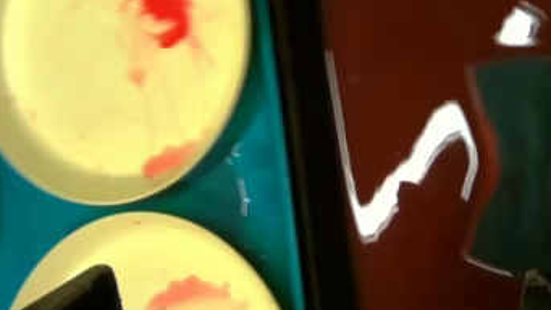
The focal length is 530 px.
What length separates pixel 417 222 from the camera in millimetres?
248

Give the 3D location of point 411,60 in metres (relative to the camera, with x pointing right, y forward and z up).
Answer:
(0.066, 0.249, 0.046)

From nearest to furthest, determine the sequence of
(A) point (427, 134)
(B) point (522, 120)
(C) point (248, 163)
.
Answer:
(B) point (522, 120) → (A) point (427, 134) → (C) point (248, 163)

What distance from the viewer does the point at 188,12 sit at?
0.941ft

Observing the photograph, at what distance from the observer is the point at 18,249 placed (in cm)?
34.4

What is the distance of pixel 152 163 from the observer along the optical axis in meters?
0.30

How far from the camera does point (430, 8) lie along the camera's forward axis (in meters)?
0.24

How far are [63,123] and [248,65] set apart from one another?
126 millimetres

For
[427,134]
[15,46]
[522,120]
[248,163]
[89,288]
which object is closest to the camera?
[89,288]

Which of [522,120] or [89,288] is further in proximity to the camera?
[522,120]

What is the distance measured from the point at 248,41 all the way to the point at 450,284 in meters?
0.15

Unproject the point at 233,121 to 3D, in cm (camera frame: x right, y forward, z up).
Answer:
(-2.2, 28.7, 1.8)

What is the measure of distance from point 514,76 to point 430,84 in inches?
1.73

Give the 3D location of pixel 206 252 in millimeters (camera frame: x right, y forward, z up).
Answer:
(-35, 280, -50)

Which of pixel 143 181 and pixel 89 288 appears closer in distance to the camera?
pixel 89 288

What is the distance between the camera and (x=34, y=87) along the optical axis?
1.077 feet

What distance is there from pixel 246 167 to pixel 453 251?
0.371 ft

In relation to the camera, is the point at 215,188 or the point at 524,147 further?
the point at 215,188

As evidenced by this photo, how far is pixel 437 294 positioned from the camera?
24.5 cm

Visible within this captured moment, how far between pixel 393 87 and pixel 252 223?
0.10 metres

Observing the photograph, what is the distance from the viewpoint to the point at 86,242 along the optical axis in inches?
11.95

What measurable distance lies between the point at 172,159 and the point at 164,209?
0.095 feet

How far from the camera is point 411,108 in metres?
0.25
